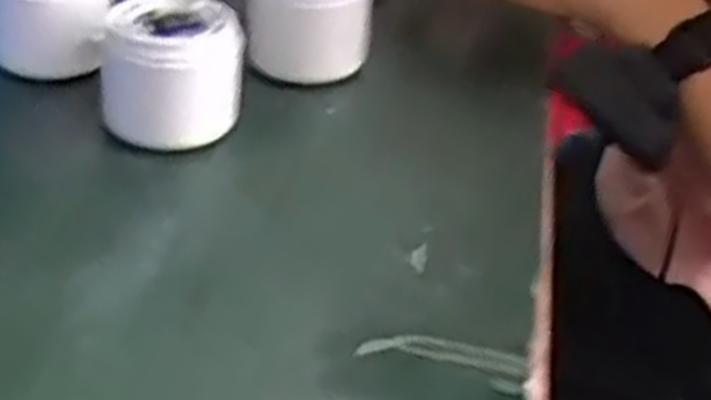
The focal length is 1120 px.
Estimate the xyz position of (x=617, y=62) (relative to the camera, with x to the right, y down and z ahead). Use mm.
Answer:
(125, -66, 538)

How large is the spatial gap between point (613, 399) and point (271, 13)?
0.333m

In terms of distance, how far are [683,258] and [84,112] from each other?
39.4 cm

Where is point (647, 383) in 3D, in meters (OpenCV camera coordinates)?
(0.175, 0.110, 0.685)

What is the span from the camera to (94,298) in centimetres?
38.6

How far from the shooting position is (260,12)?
54.0 centimetres

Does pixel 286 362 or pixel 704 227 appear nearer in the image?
pixel 286 362

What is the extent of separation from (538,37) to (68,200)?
30.1 centimetres

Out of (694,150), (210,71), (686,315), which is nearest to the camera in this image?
(210,71)

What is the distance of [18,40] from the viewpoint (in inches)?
20.03

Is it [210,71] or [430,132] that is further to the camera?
[430,132]

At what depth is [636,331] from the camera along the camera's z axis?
0.672 m

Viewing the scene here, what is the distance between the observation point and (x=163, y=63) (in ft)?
1.500

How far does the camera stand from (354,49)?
54.3 cm

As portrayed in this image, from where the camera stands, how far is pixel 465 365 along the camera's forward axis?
383 mm

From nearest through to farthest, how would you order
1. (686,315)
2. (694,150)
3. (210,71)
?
(210,71) → (694,150) → (686,315)

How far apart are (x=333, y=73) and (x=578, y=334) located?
243 mm

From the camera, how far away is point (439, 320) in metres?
0.406

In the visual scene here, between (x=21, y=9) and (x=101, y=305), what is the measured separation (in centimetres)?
18.1

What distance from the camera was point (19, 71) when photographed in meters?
0.517

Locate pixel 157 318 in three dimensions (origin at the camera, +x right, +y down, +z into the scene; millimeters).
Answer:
(-69, 41, 387)

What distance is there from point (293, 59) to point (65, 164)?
0.141 meters

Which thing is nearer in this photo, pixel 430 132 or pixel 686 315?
pixel 430 132
